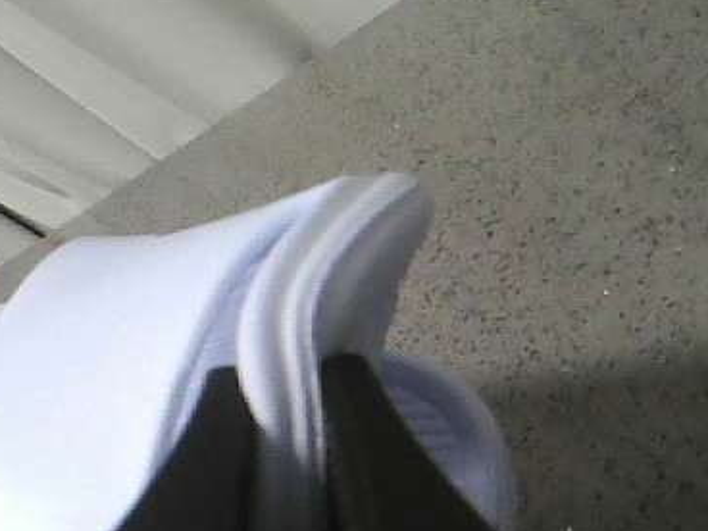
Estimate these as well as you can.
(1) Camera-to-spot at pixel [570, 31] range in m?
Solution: 0.45 m
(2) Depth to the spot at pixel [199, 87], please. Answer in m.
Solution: 0.70 m
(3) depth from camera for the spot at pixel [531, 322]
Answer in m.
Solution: 0.37 m
